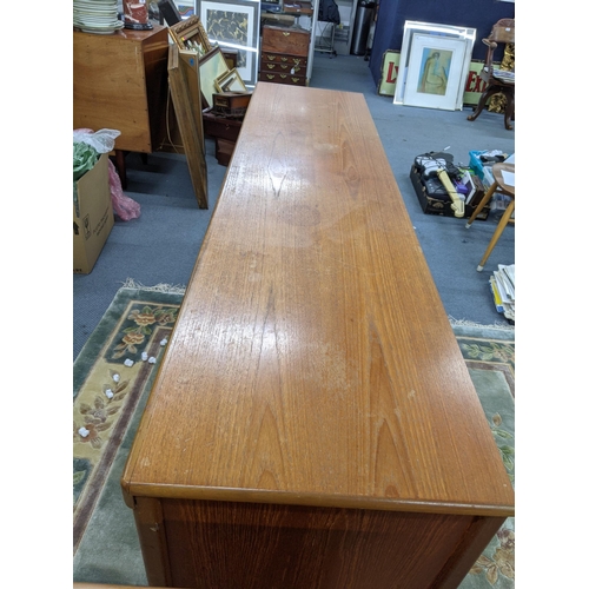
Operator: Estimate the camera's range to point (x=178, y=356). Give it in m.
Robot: Along the camera's viewing axis, point (x=178, y=356) is 1.18 meters out.
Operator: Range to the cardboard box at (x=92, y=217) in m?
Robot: The cardboard box at (x=92, y=217) has a depth from the camera of 2.08 meters.
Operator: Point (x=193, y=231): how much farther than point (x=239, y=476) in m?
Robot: Measured from the camera, point (x=193, y=231) sits behind point (x=239, y=476) by 1.27 meters.
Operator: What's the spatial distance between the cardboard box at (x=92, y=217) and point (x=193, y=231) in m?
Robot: Point (x=193, y=231) lies at a distance from the cardboard box at (x=92, y=217) of about 0.38 meters.
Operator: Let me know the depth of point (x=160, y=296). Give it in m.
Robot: Point (x=160, y=296) is at a depth of 2.03 meters.
